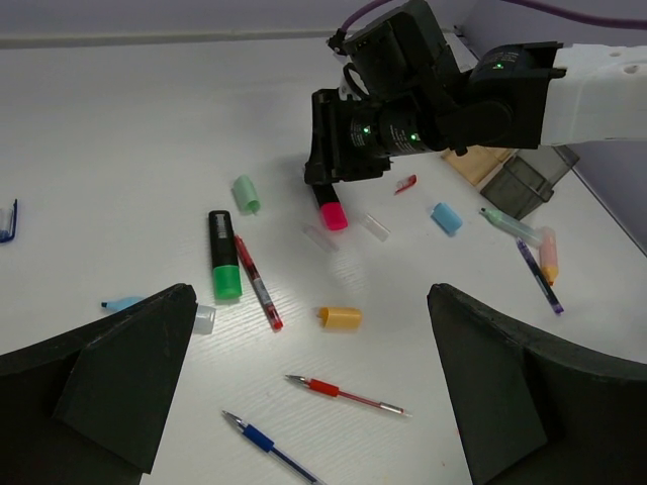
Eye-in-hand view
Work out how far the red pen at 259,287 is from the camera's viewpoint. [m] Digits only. 0.415
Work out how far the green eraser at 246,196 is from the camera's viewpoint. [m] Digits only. 0.453
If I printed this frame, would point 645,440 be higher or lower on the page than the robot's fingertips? lower
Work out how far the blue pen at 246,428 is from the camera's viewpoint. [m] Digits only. 0.345
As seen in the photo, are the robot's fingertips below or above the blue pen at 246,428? above
